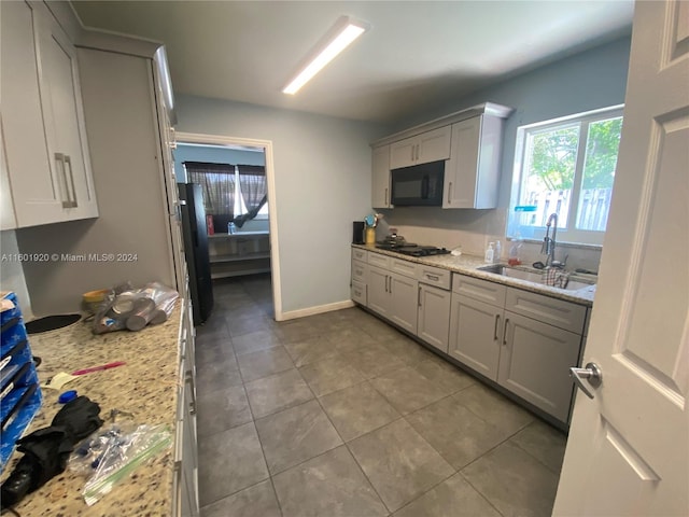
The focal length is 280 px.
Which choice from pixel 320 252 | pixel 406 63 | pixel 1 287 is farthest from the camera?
pixel 320 252

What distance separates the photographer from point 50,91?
1056 millimetres

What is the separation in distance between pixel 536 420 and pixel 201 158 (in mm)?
6048

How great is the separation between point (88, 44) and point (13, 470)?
177 cm

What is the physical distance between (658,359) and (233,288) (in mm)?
5247

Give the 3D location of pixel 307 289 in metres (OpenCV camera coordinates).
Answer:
(-0.48, 0.40, 3.65)

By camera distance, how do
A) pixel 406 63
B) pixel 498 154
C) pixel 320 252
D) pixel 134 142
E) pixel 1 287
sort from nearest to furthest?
pixel 1 287
pixel 134 142
pixel 406 63
pixel 498 154
pixel 320 252

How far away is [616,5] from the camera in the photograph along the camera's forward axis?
59.6 inches

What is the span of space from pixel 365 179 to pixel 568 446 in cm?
335

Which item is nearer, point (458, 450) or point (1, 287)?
point (1, 287)

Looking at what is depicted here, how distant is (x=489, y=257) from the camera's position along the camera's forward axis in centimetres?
260

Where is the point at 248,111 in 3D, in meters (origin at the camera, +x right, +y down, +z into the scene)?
(-1.03, -1.57, 2.99)

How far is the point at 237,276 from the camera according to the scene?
19.0 feet

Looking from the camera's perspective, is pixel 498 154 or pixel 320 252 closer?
pixel 498 154

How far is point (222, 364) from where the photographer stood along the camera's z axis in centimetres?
260

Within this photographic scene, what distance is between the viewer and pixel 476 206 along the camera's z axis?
2.54 m

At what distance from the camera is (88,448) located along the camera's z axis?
26.6 inches

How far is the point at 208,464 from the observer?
1584 mm

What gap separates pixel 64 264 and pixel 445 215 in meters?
3.16

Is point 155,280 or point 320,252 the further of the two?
point 320,252

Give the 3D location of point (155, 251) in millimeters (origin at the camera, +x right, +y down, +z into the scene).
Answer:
(-1118, -41, 1661)

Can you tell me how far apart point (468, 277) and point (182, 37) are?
2.64 metres

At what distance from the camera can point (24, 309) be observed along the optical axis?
139 centimetres
